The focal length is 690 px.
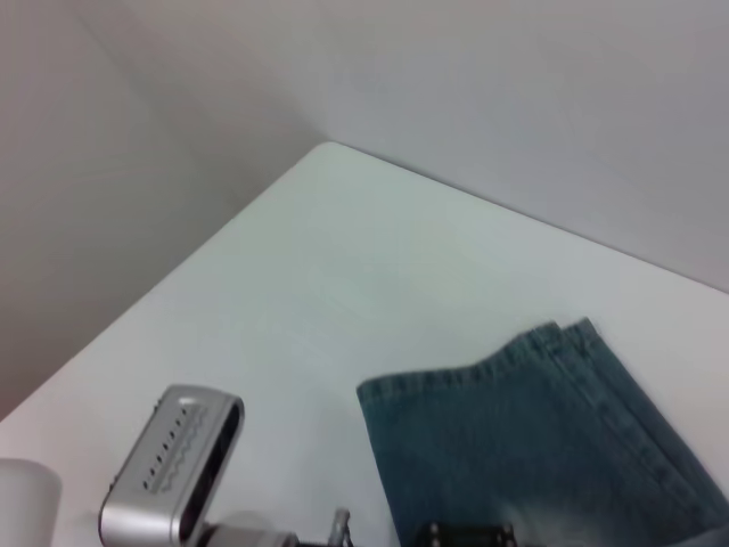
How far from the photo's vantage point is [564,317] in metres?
0.555

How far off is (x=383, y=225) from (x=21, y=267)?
0.810 meters

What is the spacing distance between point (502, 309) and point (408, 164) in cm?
23.2

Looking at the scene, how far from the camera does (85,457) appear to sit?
27.47 inches

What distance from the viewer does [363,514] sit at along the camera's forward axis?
515 millimetres

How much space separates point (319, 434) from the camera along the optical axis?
0.585m

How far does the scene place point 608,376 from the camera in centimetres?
49.7

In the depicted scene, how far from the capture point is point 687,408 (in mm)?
462

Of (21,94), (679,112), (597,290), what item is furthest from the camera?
(21,94)

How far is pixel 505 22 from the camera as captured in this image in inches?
18.00

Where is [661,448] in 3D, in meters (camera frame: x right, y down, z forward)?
(0.188, 0.113, 0.453)

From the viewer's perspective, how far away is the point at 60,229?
126.9cm

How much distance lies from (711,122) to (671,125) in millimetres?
27

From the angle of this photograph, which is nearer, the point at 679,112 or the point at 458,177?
the point at 679,112

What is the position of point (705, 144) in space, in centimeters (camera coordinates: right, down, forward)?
(19.6, -7.7, 40.9)

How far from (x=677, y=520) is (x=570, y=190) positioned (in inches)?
10.01

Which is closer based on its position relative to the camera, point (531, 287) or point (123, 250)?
point (531, 287)

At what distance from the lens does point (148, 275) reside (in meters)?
1.436

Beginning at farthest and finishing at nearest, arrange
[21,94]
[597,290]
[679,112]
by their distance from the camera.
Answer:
[21,94] → [597,290] → [679,112]

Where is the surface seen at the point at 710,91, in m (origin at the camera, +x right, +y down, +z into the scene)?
(0.184, -0.100, 0.379)

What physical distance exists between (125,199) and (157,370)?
0.703 meters

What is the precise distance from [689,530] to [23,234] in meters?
1.155

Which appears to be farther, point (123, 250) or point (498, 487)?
point (123, 250)
